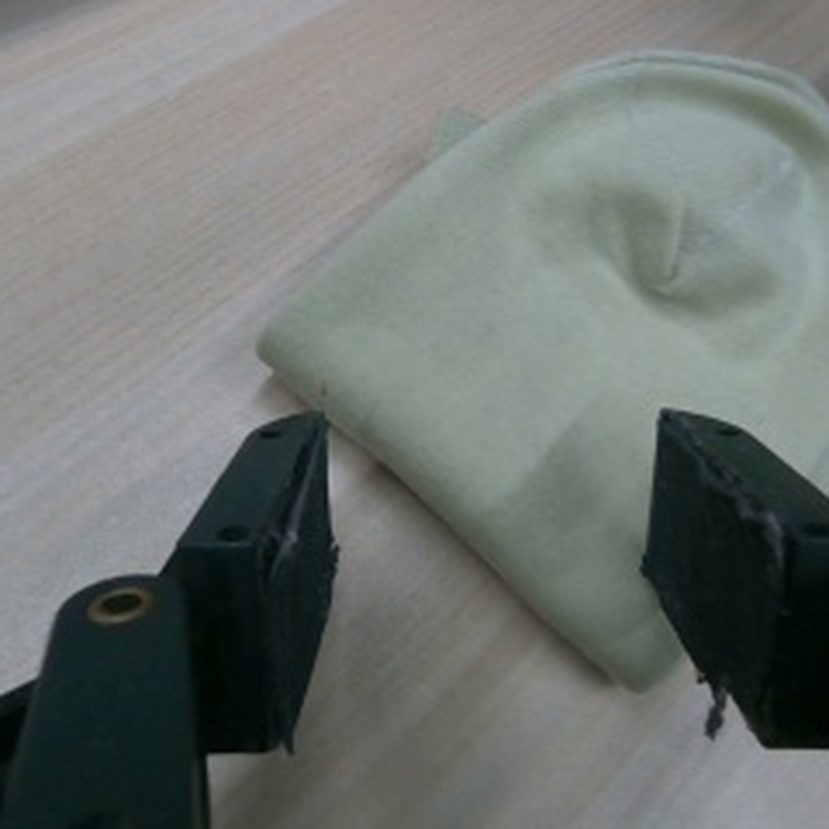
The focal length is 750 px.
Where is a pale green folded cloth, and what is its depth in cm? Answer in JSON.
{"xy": [637, 326], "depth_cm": 11.1}
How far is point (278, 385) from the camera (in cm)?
12.6
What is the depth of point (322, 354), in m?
0.10
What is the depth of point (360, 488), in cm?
12.1
